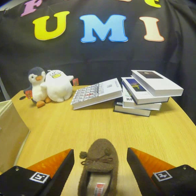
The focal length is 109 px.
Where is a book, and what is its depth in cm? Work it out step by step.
Position in the image: (97, 93)
Opposite edges: (71, 100), (121, 86)
Apparent span = sqrt((121 - 71)**2 + (100 - 86)**2) = 52 px
True span ~ 23.8 cm
Distance from the camera = focal length * true span / apparent span = 109 * 23.8 / 52 = 49.9 cm
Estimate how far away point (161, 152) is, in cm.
27.7
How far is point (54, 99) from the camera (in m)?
0.543
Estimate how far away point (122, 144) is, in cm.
32.9
